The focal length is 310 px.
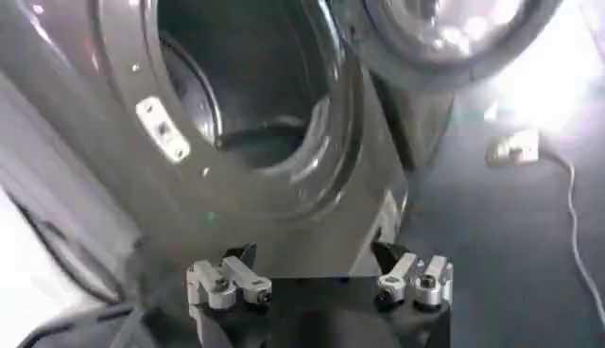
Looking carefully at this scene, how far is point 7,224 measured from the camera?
69.4 centimetres

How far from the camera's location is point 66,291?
763 millimetres

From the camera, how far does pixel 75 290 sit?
2.532 feet

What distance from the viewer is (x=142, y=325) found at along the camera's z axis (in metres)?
0.604

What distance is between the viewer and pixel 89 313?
0.673m

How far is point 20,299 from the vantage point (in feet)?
2.334

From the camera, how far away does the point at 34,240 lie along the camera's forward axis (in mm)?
717
